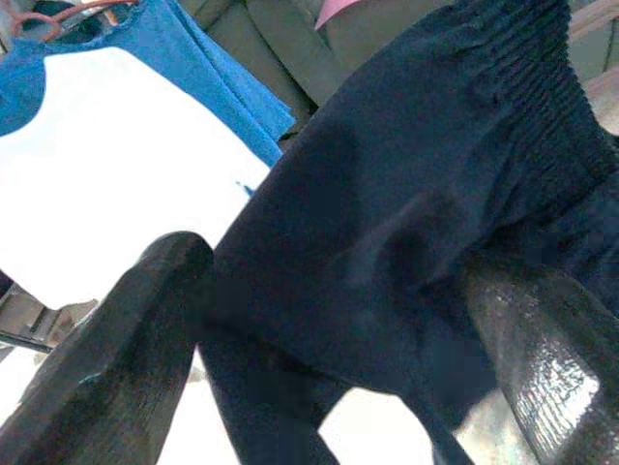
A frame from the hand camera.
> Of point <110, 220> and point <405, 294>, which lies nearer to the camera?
Point <405, 294>.
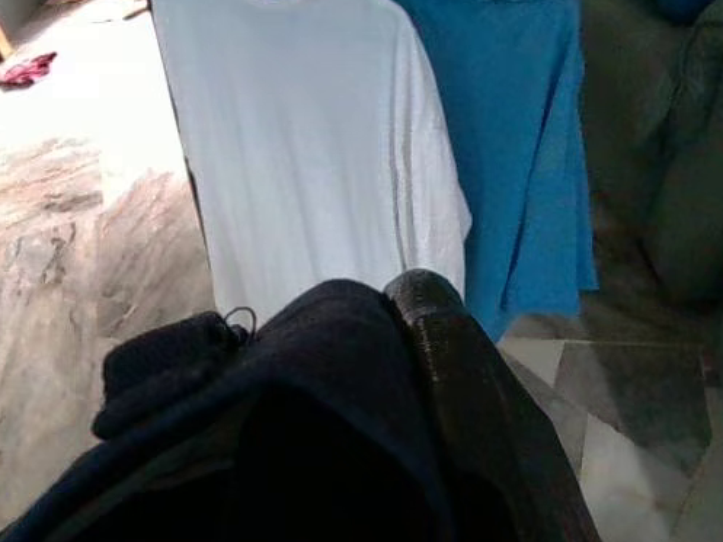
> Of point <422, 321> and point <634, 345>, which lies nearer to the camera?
Point <422, 321>.
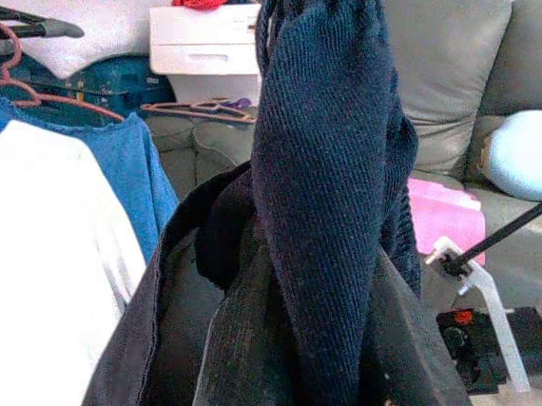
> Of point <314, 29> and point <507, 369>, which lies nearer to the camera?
Point <314, 29>.
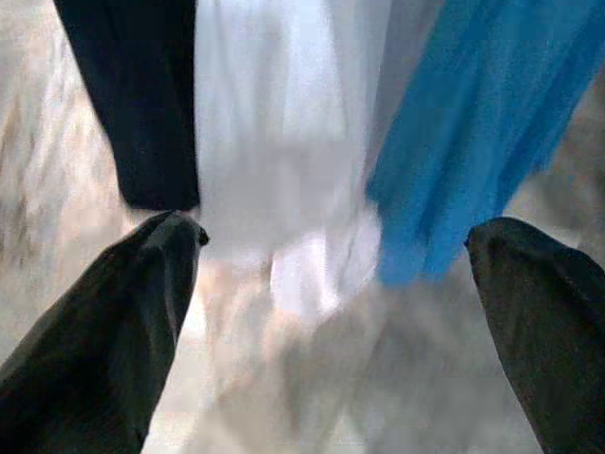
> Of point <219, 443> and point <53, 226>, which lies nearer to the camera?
Point <219, 443>.
